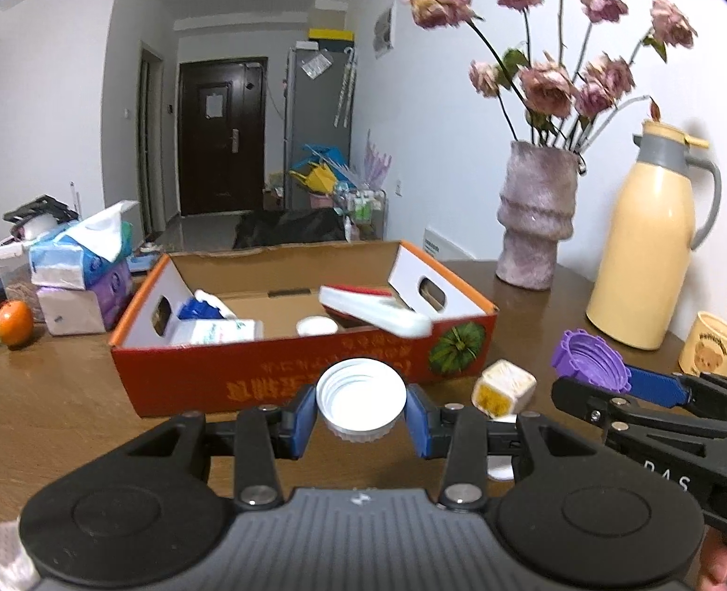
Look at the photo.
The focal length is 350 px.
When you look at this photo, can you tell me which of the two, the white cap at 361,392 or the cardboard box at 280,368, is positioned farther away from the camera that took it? cardboard box
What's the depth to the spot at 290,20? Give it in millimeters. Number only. 3312
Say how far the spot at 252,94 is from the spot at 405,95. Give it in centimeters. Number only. 313
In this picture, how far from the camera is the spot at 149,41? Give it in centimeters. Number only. 232
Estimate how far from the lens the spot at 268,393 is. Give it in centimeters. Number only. 26
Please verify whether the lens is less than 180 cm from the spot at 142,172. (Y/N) N
